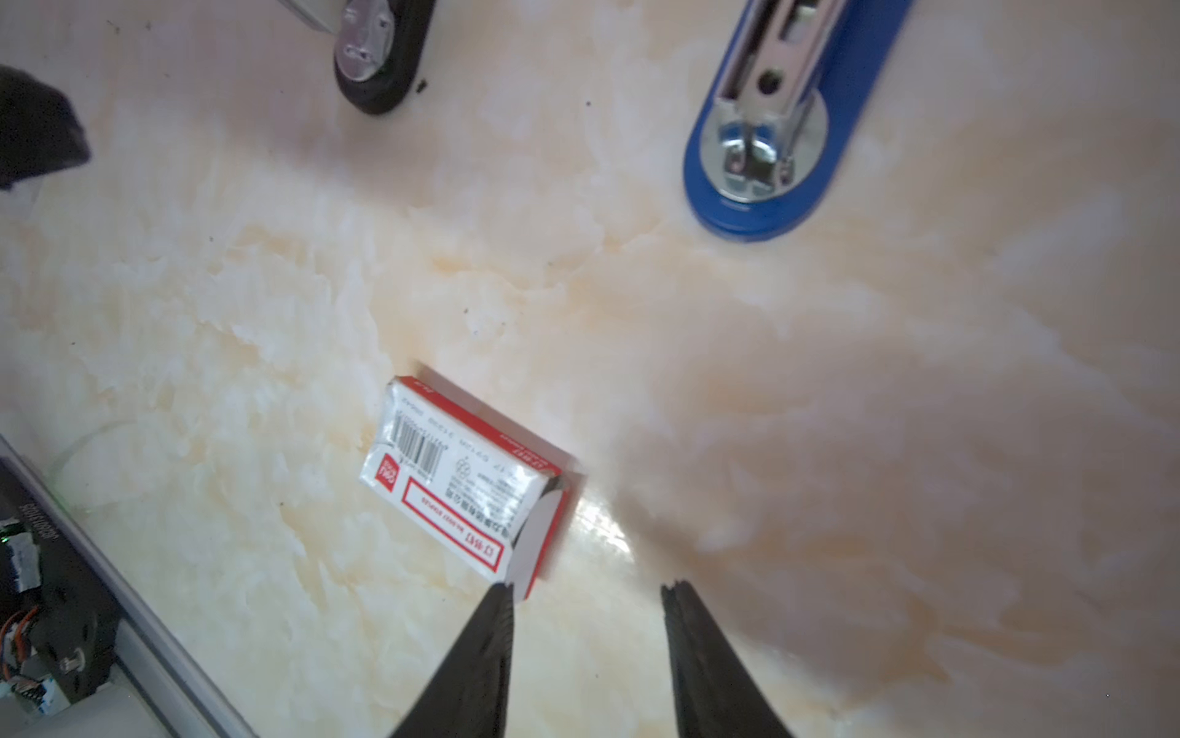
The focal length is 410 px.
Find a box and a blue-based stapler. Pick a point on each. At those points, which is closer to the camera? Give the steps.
Box: pixel (481, 490), depth: about 13.2 cm
Blue-based stapler: pixel (805, 57), depth: about 8.2 cm
Compare the depths: 8.2 < 13.2
Answer: blue-based stapler
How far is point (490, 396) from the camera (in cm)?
14.4
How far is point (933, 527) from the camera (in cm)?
9.8
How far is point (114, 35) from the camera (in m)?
0.23
